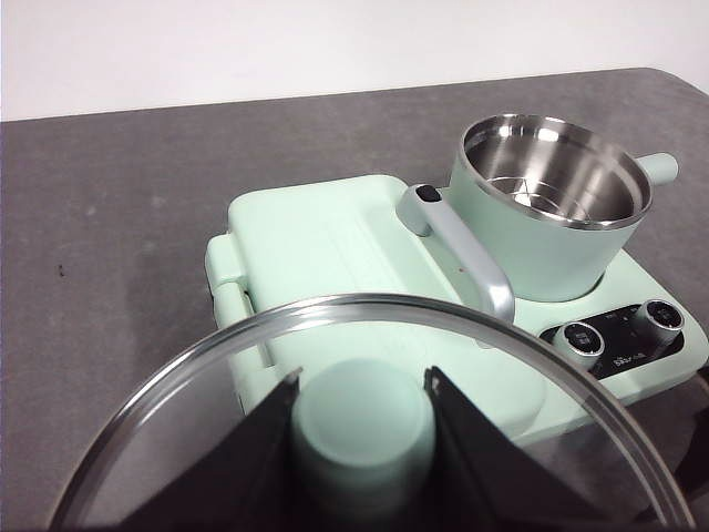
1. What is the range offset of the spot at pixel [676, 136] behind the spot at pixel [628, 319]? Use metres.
0.373 metres.
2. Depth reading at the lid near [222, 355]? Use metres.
0.168 metres.
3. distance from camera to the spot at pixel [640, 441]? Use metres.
0.141 metres.
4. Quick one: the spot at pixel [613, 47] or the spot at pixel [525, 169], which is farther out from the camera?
The spot at pixel [613, 47].
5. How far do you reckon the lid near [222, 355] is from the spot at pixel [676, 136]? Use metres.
0.848 metres.
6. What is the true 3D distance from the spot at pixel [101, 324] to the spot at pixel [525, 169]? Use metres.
0.404 metres.
